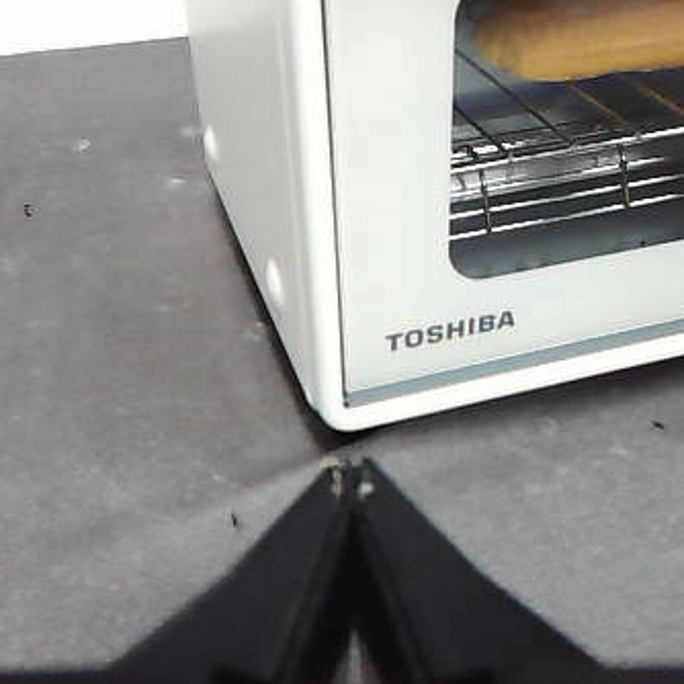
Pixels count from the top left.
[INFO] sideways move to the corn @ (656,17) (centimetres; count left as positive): -10.8
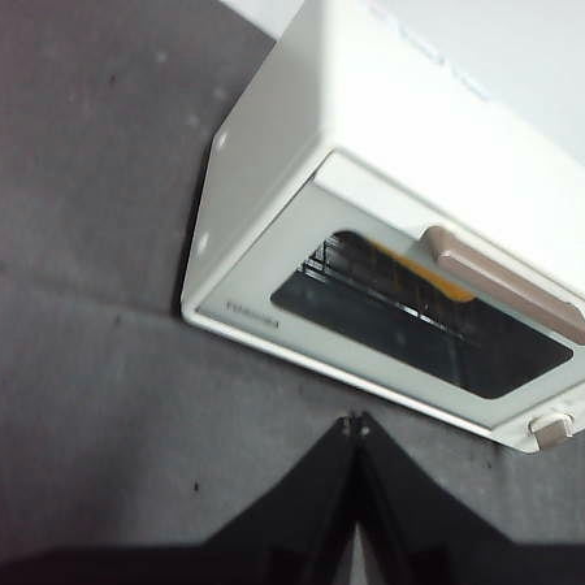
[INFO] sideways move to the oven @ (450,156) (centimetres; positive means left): -5.7
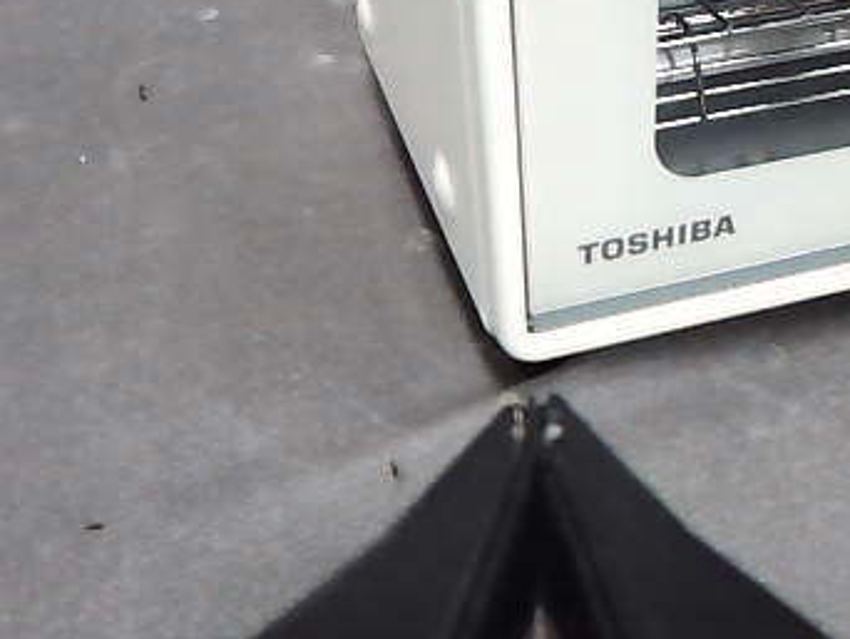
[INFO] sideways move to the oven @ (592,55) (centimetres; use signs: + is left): -1.1
